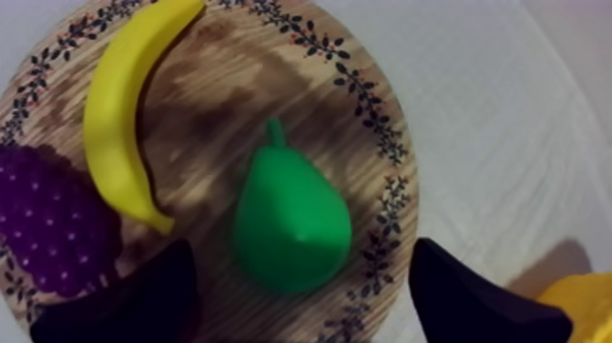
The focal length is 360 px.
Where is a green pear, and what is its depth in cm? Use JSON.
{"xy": [291, 223], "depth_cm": 16.2}
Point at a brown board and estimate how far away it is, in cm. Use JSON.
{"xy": [229, 83], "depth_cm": 21.5}
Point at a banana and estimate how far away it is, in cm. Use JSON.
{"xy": [122, 110], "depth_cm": 17.4}
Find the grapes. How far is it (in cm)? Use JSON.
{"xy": [50, 223], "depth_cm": 14.2}
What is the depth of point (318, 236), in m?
0.16
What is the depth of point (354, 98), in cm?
22.5
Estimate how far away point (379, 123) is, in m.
0.23
